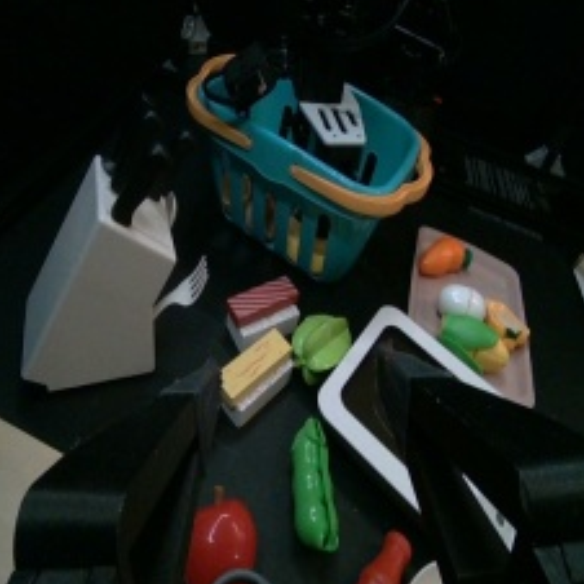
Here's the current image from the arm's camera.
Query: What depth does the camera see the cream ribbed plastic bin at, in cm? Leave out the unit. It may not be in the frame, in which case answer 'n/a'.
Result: n/a
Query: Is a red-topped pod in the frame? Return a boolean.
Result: False
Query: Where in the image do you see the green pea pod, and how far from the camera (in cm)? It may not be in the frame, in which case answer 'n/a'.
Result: column 313, row 481, 28.1 cm
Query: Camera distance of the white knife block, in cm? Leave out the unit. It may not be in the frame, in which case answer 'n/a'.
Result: 27.0
